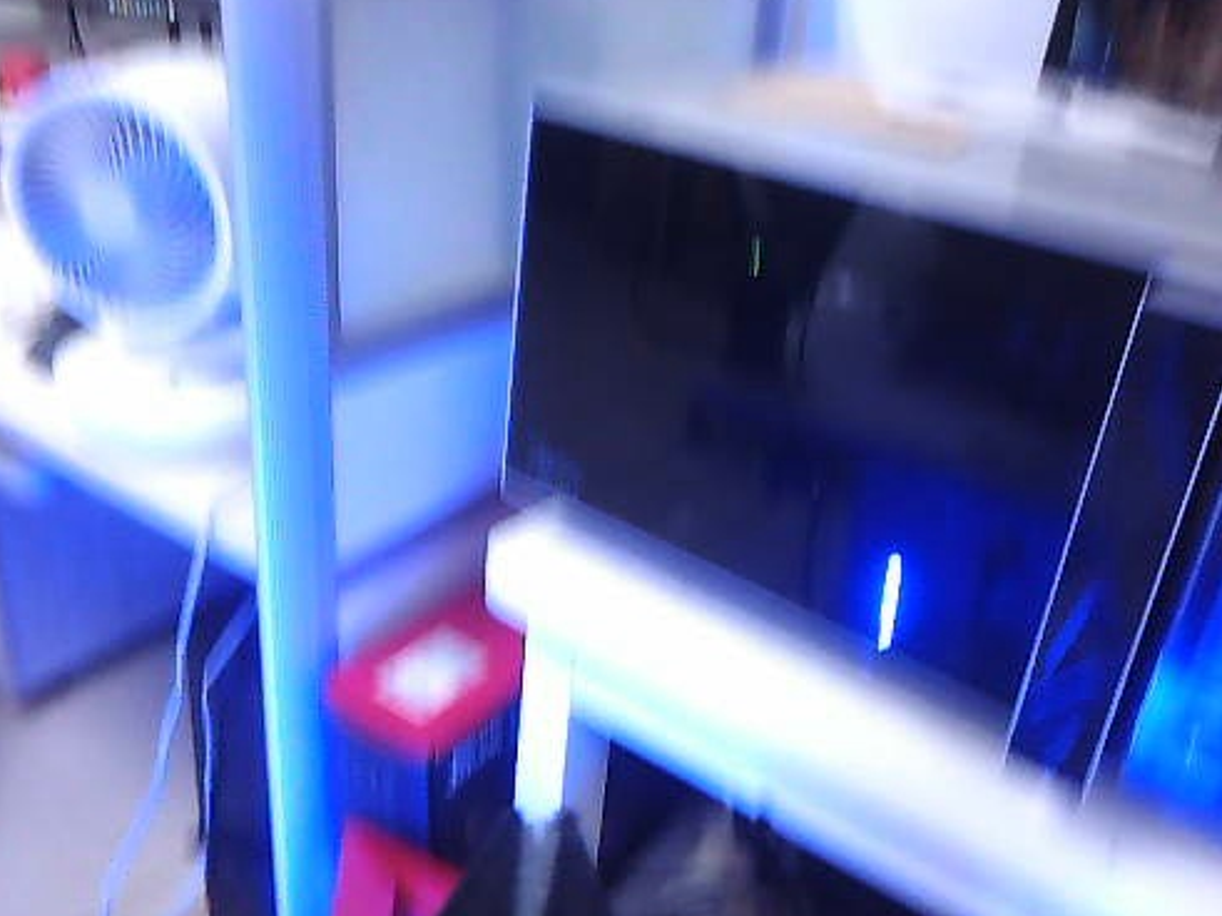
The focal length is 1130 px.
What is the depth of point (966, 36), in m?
1.051
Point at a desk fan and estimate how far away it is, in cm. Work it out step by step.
Pixel: (115, 150)
Edge pixels: (110, 60), (133, 445)
Size in pixels = √((133 - 110)² + (445 - 60)²) = 386 px
True size ≈ 28.9 cm
Depth = focal length × true size / size in pixels = 1130 × 28.9 / 386 = 84.6 cm
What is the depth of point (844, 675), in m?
0.615
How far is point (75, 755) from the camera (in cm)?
152.9
